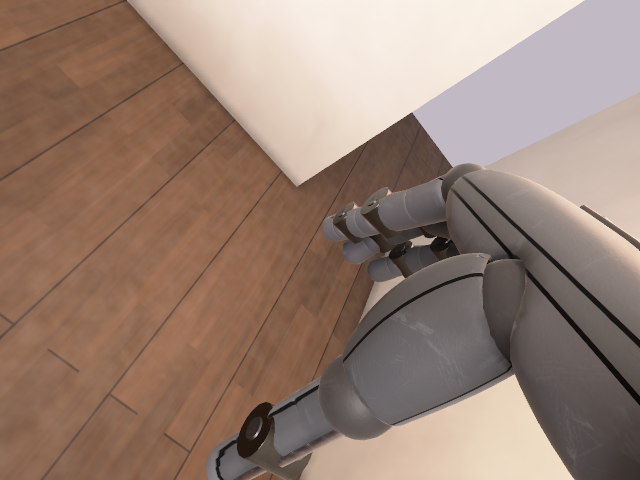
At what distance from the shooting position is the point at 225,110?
149.4 cm

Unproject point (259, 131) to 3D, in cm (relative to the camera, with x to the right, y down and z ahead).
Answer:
(-21.0, -37.6, 150.9)

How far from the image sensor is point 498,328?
2.95 inches

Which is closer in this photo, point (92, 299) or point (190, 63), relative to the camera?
point (92, 299)

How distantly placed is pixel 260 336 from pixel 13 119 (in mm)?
825

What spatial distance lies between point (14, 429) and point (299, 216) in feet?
3.288

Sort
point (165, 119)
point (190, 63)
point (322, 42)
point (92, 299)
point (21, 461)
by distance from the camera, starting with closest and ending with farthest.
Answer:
point (21, 461)
point (92, 299)
point (322, 42)
point (165, 119)
point (190, 63)

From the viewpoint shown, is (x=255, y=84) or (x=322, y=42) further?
(x=255, y=84)

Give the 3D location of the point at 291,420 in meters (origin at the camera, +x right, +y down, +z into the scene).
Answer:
(-0.007, 0.043, 0.103)

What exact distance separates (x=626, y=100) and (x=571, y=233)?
1766 millimetres

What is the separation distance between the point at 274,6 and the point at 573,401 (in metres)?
1.342

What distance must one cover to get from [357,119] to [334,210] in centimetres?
45.7

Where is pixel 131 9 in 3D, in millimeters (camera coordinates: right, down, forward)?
(-590, -722, 1363)

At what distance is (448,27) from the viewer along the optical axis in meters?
1.088

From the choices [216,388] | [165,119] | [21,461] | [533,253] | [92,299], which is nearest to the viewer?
[533,253]

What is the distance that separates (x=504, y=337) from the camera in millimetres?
75

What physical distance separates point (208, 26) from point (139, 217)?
62.9 cm

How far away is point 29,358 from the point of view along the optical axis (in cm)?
88.1

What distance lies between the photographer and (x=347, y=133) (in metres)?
1.389

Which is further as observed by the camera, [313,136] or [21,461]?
[313,136]

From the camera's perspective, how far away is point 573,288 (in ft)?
0.216

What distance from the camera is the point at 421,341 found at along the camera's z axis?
79 millimetres

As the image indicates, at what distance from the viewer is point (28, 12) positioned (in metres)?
1.128
